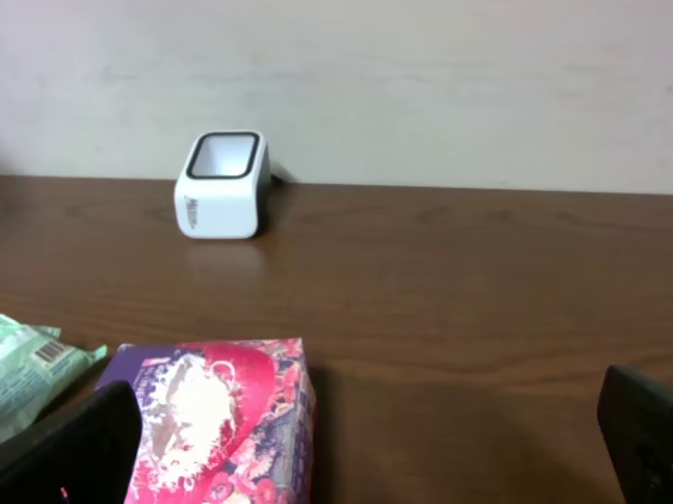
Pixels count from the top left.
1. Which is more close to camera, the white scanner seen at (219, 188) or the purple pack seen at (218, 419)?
purple pack
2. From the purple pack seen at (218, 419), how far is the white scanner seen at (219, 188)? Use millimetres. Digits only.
291
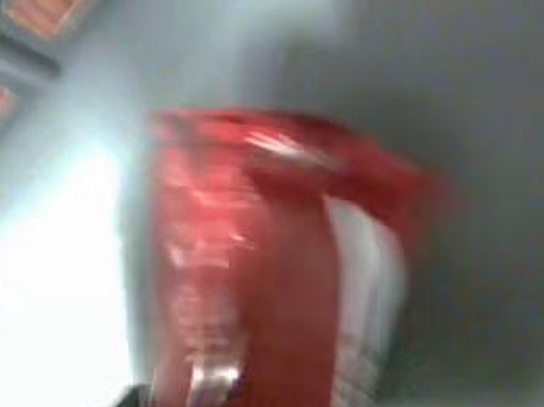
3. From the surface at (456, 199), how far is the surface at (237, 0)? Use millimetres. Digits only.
56
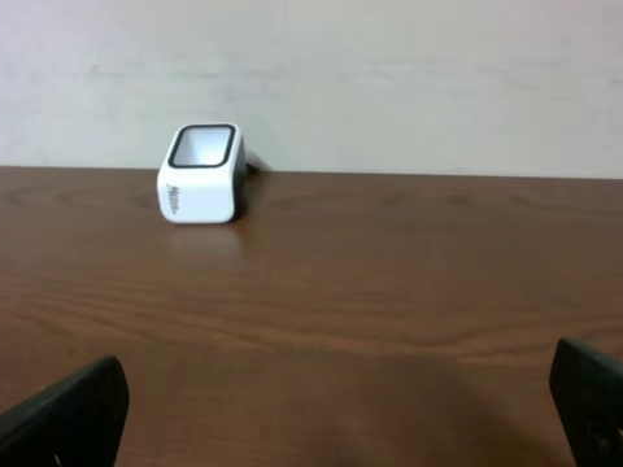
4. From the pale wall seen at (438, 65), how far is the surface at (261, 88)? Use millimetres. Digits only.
232
